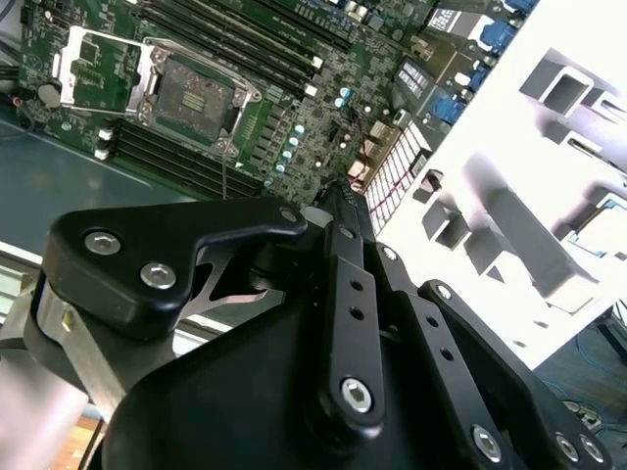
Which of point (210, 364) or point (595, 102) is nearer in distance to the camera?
point (210, 364)

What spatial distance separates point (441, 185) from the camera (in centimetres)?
20.5

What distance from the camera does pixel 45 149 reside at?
0.342 meters

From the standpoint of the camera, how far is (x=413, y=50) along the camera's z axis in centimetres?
24.6

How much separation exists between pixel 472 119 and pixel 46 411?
1.521 ft

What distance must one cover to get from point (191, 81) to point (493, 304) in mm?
411

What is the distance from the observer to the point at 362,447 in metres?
0.063

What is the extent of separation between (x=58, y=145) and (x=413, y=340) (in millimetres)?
385

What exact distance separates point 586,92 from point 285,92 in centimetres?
23.6

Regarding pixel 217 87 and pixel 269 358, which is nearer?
pixel 269 358

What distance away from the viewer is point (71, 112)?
344 mm

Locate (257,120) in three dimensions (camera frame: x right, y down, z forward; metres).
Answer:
(-0.048, -0.098, 0.341)

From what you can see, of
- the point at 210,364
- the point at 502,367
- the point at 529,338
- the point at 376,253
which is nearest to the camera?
the point at 210,364

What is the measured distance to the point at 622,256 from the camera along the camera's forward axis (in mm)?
426

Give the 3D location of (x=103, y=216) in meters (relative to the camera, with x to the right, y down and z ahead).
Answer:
(-0.045, -0.003, 0.084)

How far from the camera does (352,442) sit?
6.1 centimetres

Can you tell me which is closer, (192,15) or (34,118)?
(192,15)

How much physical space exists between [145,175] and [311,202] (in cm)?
16.1

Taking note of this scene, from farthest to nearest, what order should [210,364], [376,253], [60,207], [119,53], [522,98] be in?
[522,98] > [119,53] > [60,207] > [376,253] > [210,364]

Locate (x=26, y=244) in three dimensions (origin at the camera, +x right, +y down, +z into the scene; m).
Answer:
(-0.188, 0.008, 0.252)

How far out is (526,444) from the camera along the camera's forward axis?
0.082 m

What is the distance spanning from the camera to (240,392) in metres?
0.064

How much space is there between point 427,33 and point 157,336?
282 millimetres
